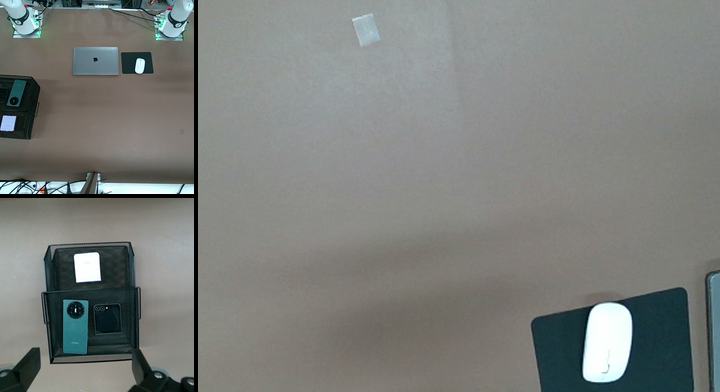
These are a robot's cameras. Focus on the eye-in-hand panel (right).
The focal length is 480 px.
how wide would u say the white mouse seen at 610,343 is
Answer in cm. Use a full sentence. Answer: The white mouse seen at 610,343 has a width of 5.9 cm.
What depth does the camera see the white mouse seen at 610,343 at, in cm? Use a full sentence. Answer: The camera sees the white mouse seen at 610,343 at a depth of 61.8 cm.
